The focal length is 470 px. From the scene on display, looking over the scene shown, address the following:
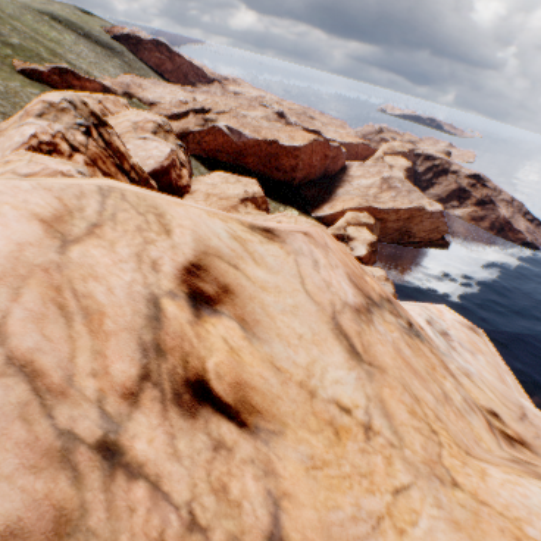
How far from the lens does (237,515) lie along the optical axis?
3587mm

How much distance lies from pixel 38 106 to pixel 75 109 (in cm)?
351

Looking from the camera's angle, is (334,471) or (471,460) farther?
(471,460)

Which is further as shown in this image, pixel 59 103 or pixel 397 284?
pixel 397 284

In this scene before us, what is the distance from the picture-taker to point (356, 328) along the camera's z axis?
7325mm

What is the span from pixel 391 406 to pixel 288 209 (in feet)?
236

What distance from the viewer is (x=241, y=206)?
60.1 meters

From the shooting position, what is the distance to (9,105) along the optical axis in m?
50.6

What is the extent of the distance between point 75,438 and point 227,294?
2.99 metres

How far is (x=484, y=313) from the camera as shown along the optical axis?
229 feet

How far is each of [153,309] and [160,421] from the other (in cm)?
142

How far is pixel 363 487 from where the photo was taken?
4754 millimetres

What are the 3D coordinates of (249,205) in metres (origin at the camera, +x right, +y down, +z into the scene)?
(-3.01, -8.17, 61.50)

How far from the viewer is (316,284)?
7.63m

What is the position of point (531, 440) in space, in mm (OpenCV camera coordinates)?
(5213, 3469, 9825)

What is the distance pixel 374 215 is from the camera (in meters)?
80.8

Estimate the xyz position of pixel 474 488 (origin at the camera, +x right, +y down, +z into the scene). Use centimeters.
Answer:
(247, 269, 582)

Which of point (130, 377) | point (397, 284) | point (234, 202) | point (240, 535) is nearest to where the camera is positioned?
point (240, 535)

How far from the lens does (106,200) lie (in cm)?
598

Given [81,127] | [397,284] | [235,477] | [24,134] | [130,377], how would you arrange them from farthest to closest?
[397,284]
[81,127]
[24,134]
[130,377]
[235,477]

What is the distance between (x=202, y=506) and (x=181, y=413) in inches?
37.1

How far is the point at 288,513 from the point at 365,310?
4.83 meters

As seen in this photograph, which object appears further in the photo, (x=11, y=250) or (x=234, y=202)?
(x=234, y=202)
